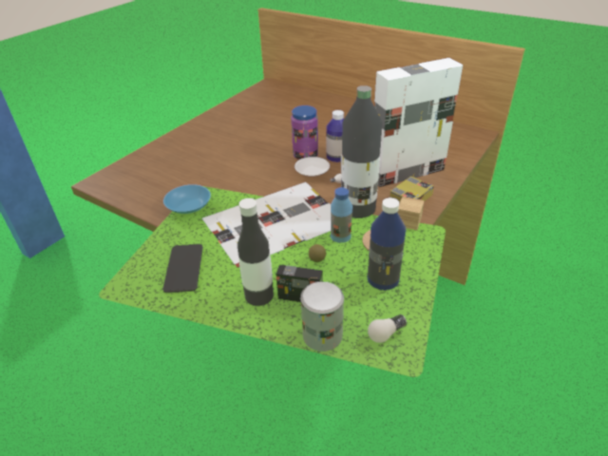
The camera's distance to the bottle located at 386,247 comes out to 920 mm.
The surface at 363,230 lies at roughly 1145 mm from the camera.
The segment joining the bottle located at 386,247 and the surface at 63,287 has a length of 1558 mm.
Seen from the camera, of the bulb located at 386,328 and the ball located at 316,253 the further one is the ball.
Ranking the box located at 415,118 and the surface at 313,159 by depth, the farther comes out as the surface at 313,159.
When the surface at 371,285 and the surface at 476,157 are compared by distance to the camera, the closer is the surface at 371,285.
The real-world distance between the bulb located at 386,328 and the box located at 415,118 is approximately 570 mm.
